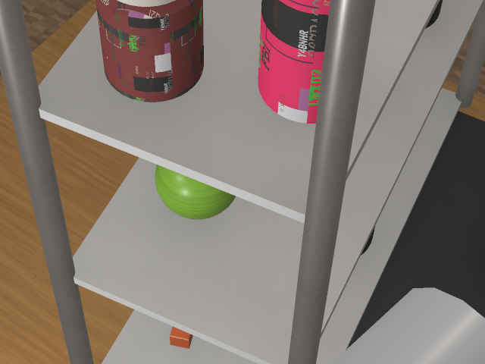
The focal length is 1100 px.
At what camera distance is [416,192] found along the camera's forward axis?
1180mm

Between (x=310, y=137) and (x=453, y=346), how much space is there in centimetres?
15.9

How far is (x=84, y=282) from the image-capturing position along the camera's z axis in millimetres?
867

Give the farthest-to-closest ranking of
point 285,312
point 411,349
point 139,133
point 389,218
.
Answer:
point 389,218 → point 285,312 → point 139,133 → point 411,349

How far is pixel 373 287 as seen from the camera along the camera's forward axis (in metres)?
1.111

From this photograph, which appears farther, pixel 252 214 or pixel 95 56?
pixel 252 214

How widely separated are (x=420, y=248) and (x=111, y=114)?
21.13 inches

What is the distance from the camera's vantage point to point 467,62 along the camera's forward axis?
1.208 meters

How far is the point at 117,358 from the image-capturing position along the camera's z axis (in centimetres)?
105.9

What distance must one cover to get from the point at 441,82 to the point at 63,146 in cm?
44.3

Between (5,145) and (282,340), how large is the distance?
1.659ft

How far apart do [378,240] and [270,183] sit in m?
0.495

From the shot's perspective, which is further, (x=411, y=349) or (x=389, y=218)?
(x=389, y=218)

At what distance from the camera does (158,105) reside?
2.307 ft

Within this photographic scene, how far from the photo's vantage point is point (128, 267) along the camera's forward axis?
0.876 metres

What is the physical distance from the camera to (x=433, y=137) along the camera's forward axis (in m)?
1.225

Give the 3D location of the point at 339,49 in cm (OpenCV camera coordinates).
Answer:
(4.6, -6.2, 51.8)

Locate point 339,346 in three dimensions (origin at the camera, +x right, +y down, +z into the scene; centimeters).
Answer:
(9.5, 16.1, 107.1)

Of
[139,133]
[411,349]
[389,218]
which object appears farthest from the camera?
[389,218]

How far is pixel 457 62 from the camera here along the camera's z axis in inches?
87.94

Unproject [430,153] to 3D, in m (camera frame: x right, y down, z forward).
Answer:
(0.207, -0.031, 1.212)

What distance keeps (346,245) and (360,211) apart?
35mm
